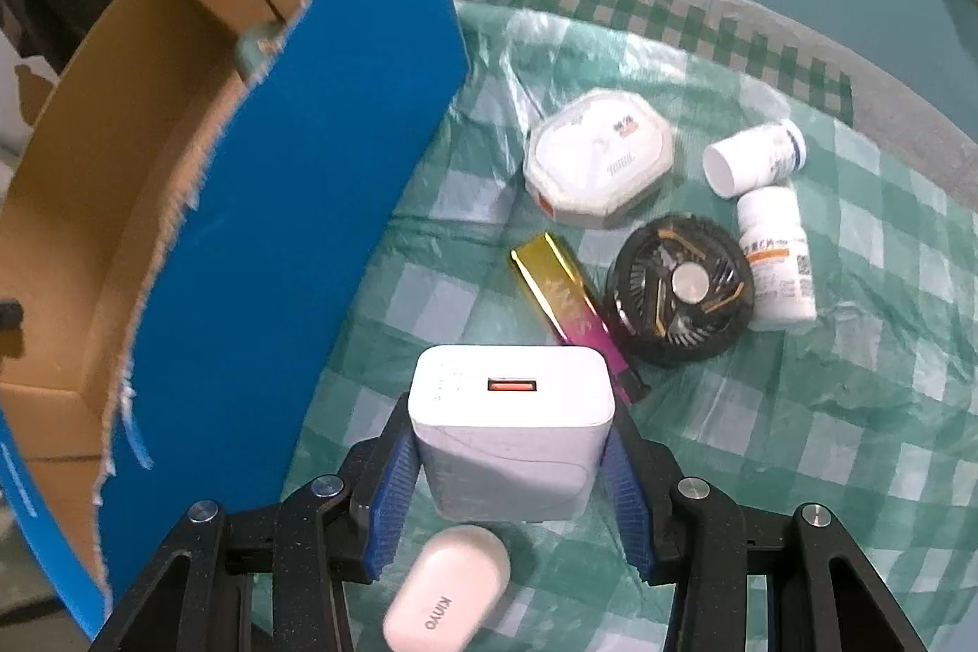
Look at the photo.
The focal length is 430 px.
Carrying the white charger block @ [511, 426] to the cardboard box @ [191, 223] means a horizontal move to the left in the frame.
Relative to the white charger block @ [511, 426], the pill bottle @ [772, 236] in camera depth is farther.
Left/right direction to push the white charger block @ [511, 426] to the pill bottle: right.
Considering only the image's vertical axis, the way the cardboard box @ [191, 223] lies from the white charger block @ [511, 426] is up.
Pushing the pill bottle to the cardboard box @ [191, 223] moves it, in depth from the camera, closer
